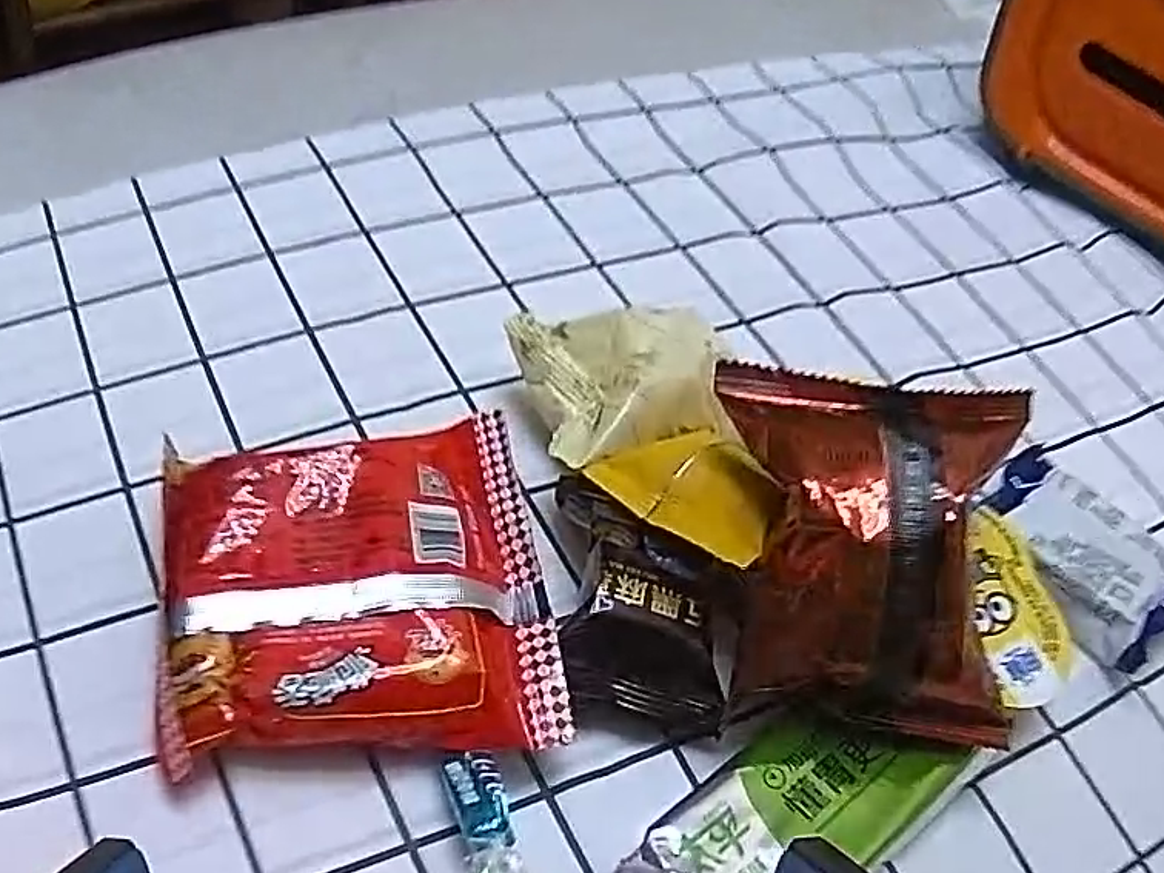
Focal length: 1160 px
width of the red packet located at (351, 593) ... 9.7 centimetres
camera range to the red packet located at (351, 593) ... 28.8 centimetres
